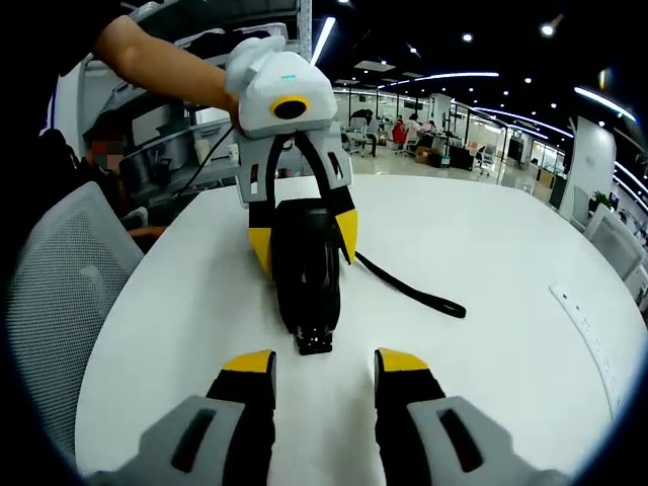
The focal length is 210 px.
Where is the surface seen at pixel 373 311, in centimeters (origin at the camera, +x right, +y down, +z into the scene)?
(3.8, 5.1, 17.2)

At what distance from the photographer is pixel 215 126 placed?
0.923 meters

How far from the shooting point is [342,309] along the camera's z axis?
0.175 metres

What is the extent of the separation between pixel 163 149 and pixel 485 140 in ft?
20.621

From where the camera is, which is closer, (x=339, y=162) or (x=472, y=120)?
(x=339, y=162)

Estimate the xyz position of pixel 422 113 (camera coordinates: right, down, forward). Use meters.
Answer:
(2.669, -3.833, 4.704)

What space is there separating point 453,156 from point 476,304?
188.47 inches

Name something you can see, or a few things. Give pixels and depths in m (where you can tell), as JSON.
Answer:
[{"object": "white power strip", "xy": [594, 339]}, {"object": "black tape measure", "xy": [308, 268], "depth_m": 0.133}]

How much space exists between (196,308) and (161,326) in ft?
0.142

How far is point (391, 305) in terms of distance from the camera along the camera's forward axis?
0.177 metres

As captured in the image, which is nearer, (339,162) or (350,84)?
(339,162)

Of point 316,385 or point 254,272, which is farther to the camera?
point 254,272

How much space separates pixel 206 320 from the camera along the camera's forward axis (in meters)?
0.159

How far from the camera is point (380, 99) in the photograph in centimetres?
483.3

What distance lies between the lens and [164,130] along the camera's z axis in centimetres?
91.3

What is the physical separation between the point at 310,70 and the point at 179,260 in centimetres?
25.3

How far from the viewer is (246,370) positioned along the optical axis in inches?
3.22

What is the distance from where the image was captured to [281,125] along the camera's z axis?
5.37 inches
